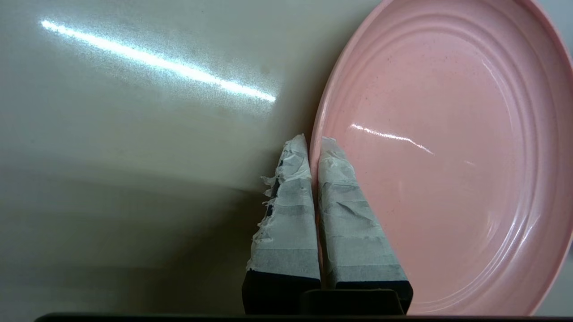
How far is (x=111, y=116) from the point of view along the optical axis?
11.0cm

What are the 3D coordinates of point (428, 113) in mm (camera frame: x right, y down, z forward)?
(85, -30, 172)

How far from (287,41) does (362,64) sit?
0.136ft

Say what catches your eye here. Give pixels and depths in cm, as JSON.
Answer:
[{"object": "dish", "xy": [439, 147], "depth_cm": 17.7}]

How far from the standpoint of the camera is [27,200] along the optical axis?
101mm

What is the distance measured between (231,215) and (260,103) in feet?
0.173

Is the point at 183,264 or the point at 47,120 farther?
the point at 183,264

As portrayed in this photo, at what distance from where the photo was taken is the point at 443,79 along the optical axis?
0.567 feet

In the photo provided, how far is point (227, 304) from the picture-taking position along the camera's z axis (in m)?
0.134

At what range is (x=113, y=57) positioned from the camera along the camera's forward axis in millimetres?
109

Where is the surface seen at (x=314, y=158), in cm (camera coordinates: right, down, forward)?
(1.2, -0.3, 12.1)

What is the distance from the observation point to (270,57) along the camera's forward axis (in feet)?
0.441

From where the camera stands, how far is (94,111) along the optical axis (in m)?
0.107

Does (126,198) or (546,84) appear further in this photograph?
(546,84)

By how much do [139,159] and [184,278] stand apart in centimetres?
5.4

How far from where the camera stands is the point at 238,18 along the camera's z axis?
12.7 centimetres

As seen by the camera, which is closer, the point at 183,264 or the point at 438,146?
the point at 183,264

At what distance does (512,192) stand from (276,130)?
17.6 centimetres
